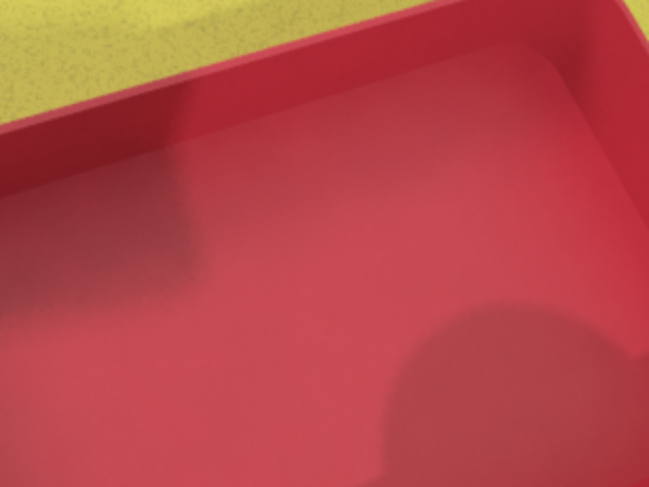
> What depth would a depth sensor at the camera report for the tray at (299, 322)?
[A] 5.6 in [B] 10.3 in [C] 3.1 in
B
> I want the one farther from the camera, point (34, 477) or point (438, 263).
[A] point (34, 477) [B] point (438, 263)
B
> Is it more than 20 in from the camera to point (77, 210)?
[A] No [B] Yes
A
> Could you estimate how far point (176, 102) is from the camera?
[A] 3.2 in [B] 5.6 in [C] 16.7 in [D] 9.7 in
D
